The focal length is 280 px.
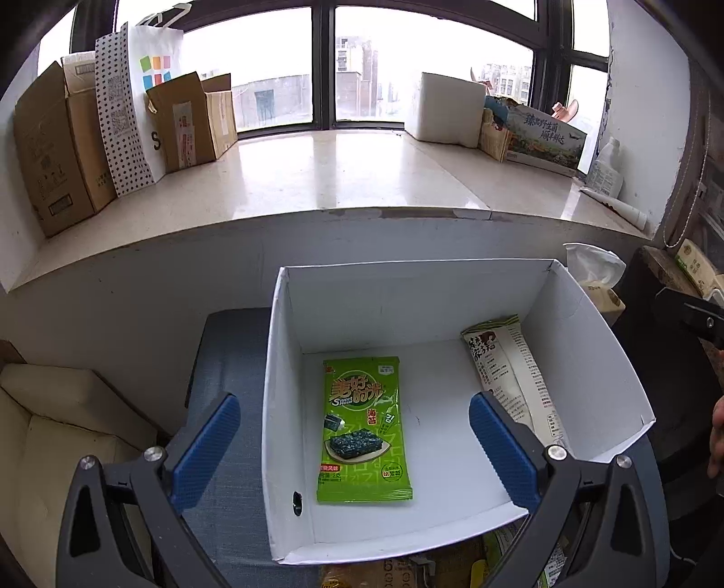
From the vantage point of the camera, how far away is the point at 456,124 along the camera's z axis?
516 mm

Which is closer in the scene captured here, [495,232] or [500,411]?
[500,411]

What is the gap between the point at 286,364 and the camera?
0.663 ft

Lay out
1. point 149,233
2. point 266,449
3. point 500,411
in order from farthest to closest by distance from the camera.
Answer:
point 149,233
point 266,449
point 500,411

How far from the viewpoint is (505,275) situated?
0.25m

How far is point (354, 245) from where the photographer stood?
309 millimetres

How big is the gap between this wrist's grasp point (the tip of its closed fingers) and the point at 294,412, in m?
0.10

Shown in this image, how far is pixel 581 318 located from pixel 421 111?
1.814ft

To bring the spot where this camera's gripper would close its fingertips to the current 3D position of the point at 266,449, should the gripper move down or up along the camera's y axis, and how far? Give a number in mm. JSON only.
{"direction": "down", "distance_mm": 32}

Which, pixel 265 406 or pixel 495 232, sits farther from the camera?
pixel 495 232

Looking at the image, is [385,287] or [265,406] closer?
[265,406]

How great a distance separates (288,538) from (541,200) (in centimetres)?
51.7

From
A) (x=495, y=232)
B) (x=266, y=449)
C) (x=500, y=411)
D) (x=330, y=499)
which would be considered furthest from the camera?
(x=495, y=232)

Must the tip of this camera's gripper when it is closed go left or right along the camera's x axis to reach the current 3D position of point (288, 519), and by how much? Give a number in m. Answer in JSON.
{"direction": "left", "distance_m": 0.039}

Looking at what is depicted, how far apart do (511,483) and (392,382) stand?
7.73 inches

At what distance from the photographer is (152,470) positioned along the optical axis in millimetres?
54

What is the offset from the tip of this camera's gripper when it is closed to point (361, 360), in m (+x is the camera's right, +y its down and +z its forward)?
(0.005, 0.013, 0.150)

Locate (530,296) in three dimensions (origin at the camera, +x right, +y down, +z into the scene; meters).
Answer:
(0.202, -0.020, 0.280)

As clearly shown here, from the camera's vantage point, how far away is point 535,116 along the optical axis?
1.408 ft

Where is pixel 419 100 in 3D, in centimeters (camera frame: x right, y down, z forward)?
(14.2, -48.6, 48.4)

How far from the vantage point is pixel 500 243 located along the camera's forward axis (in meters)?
0.33

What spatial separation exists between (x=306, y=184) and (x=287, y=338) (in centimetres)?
21.9

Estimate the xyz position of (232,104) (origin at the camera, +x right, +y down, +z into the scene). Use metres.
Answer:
(-0.329, -0.550, 0.523)

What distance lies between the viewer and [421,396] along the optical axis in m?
0.27

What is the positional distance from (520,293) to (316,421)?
0.838 ft

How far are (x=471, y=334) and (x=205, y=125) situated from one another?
1.978 ft

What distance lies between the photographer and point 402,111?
2.171ft
